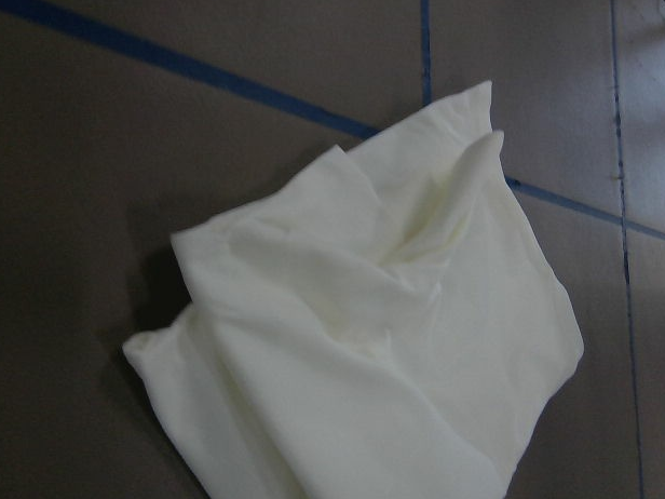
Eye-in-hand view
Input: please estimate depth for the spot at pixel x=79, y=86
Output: The image puts the spot at pixel x=79, y=86 at a depth of 212 mm.
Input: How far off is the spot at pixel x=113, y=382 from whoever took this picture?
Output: The camera is separated from the spot at pixel x=113, y=382 by 212 mm.
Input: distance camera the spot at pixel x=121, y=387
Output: By my estimate, the spot at pixel x=121, y=387 is 214 mm from the camera.
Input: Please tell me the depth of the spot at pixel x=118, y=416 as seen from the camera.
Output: Seen from the camera, the spot at pixel x=118, y=416 lies at a depth of 212 mm.
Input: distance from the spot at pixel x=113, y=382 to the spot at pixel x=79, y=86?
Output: A straight line from the spot at pixel x=113, y=382 to the spot at pixel x=79, y=86 would be 126 mm long.
